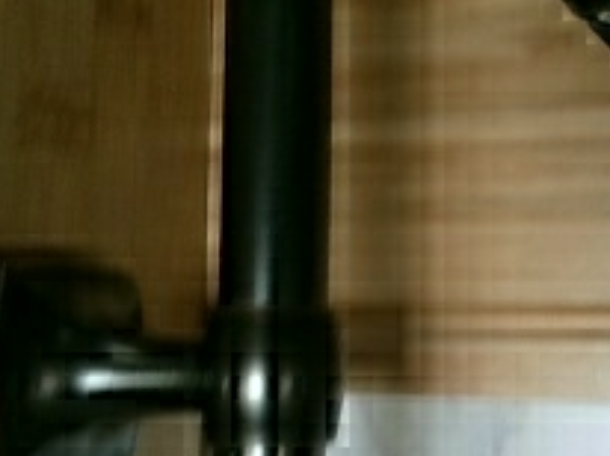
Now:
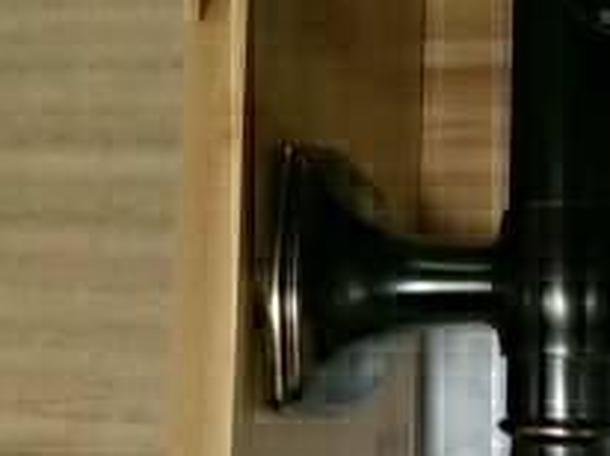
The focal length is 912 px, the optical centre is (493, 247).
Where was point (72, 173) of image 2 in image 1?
out of view
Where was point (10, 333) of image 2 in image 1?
out of view
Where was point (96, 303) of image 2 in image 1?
out of view
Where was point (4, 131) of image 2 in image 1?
out of view
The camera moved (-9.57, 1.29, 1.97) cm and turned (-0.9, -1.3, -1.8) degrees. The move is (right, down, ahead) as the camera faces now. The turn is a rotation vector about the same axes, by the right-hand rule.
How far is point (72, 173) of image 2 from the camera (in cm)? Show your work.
Match in image 1: out of view, so can't triangulate
Depth by eye ≈ 27.0 cm
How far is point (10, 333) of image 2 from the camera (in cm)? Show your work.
Match in image 1: out of view, so can't triangulate
Depth by eye ≈ 27.1 cm
